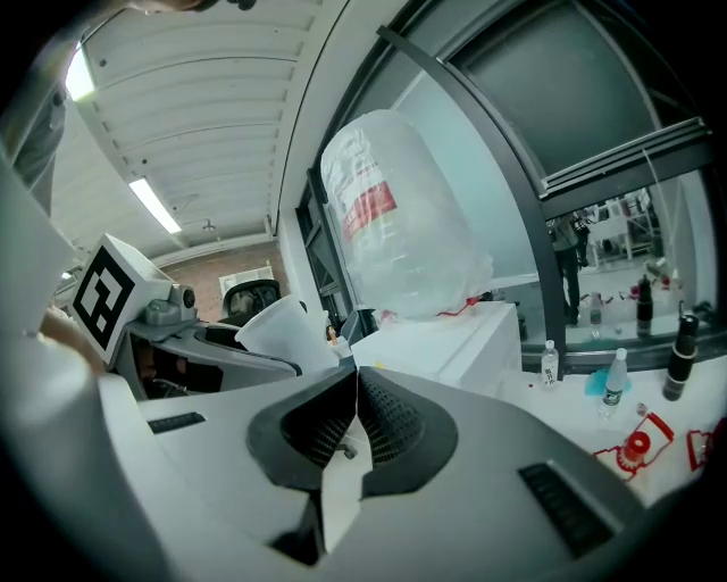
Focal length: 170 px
Between the point at <460, 176> and the point at <297, 271>, which is nearer the lens? Tell me briefly. -> Should be the point at <460, 176>.
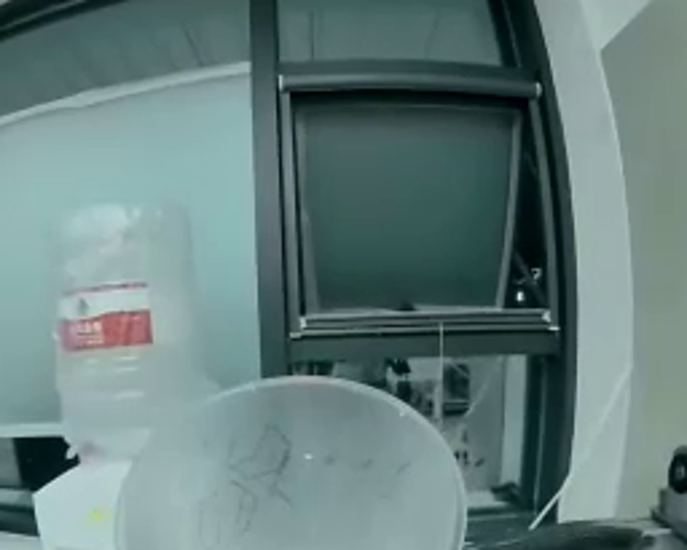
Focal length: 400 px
Between the point at <441, 285> and the cup at <296, 511>, which is nearer the lens? Tell me briefly. -> Should be the cup at <296, 511>.
